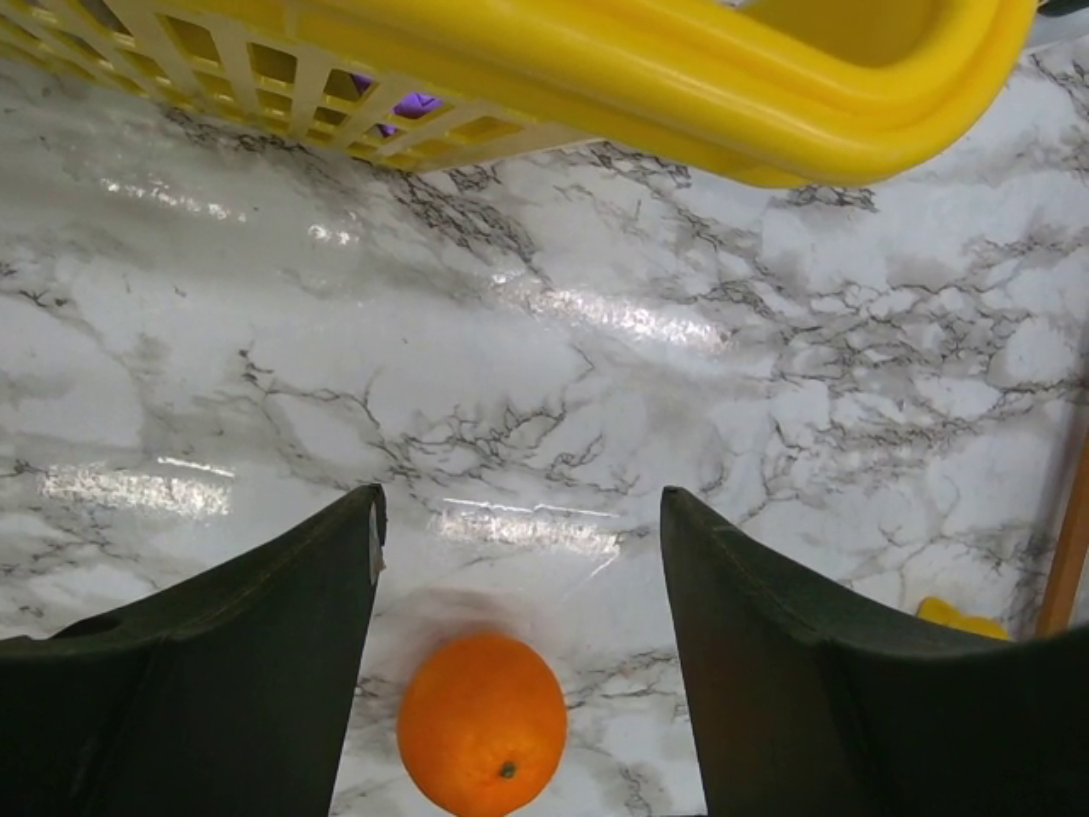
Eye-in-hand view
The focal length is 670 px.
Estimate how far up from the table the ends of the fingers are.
around 6.6 inches
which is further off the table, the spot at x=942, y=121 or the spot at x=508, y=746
the spot at x=942, y=121
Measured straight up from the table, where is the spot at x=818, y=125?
around 9.5 inches
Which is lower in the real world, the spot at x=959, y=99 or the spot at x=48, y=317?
the spot at x=48, y=317
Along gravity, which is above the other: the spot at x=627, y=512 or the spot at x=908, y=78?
the spot at x=908, y=78
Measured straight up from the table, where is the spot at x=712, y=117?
around 9.5 inches
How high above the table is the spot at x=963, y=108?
around 9.5 inches
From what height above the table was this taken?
around 12.0 inches
